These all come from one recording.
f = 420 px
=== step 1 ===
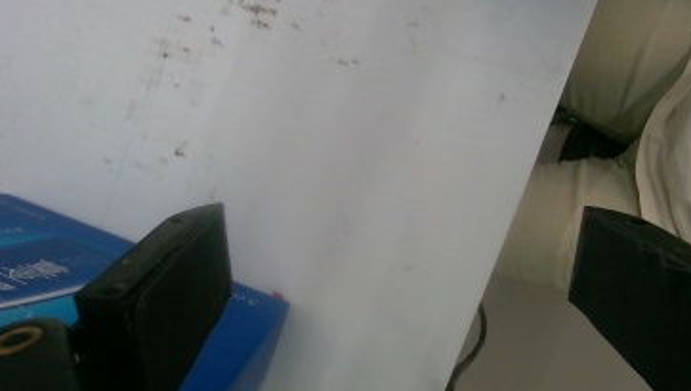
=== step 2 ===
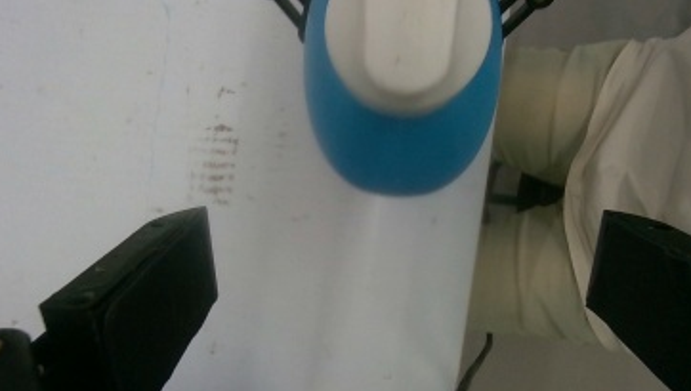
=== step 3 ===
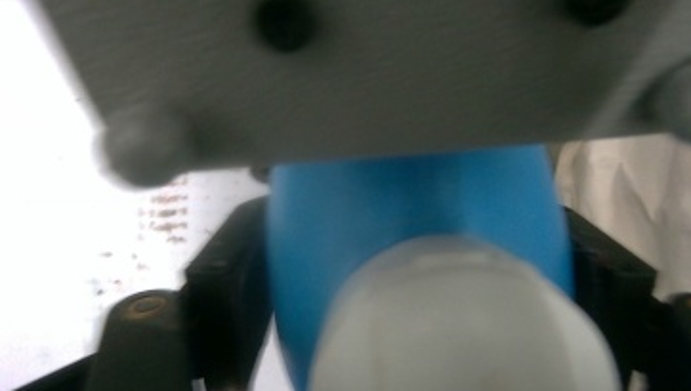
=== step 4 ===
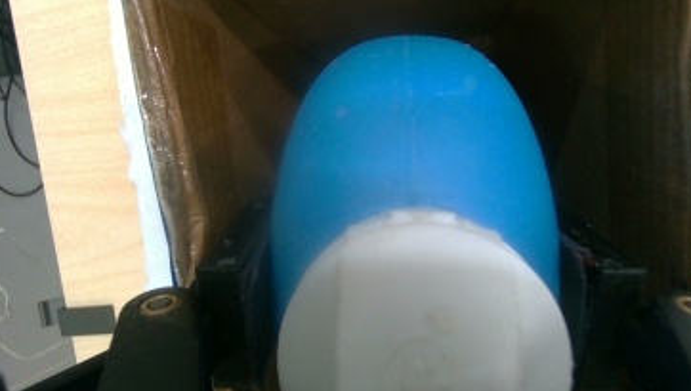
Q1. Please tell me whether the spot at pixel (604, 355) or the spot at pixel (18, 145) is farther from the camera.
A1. The spot at pixel (18, 145).

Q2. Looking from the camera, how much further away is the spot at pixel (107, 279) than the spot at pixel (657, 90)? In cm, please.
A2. The spot at pixel (107, 279) is 23.6 cm farther back.

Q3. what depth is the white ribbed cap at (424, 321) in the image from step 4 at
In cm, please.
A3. Around 5.3 cm.

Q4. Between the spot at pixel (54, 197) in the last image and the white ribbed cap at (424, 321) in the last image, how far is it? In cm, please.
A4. Just about 33.0 cm.

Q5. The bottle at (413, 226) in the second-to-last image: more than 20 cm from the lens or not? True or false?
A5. False

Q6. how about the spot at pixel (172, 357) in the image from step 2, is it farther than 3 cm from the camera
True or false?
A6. True

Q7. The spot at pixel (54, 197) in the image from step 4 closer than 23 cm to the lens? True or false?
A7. False

